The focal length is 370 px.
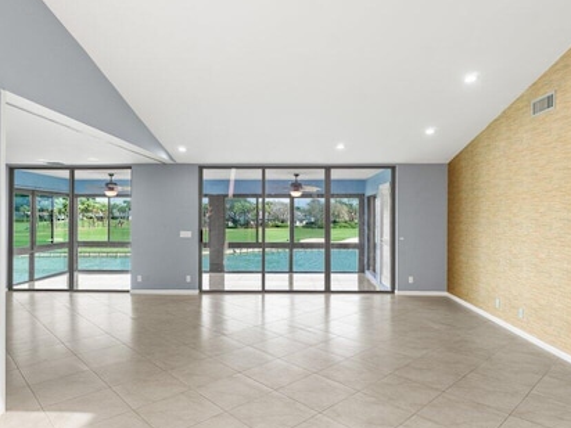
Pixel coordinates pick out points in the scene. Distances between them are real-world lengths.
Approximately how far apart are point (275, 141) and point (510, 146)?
11.2 ft

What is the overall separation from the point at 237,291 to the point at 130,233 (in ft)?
7.74

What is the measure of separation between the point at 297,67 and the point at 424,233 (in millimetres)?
4356

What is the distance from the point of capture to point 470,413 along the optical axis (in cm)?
273

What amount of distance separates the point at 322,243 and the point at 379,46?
14.4ft

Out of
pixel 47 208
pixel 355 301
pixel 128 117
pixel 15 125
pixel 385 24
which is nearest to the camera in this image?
pixel 385 24

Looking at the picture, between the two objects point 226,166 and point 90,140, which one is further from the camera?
point 226,166

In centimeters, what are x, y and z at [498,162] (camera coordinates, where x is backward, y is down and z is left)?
(-531, -73, -305)

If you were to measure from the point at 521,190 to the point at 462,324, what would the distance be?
78.6 inches

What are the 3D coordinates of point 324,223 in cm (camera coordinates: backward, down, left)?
(-747, 20, -80)

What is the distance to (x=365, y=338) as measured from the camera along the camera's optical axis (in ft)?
14.9

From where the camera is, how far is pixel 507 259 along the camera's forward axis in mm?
5044

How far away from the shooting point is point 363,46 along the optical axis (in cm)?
382

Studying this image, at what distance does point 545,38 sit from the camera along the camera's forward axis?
3.72 metres

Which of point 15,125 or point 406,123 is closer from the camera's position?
point 15,125

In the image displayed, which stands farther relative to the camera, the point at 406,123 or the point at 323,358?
the point at 406,123

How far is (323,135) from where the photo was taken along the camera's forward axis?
585cm

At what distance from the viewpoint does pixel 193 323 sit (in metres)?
5.22

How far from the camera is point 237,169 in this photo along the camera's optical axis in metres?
7.46

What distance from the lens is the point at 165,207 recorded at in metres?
7.23

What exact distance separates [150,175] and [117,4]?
4274mm

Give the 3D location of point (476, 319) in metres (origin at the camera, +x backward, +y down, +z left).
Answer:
(-5.48, 1.58, -2.85)

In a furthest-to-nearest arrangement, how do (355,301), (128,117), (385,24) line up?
(355,301) > (128,117) > (385,24)
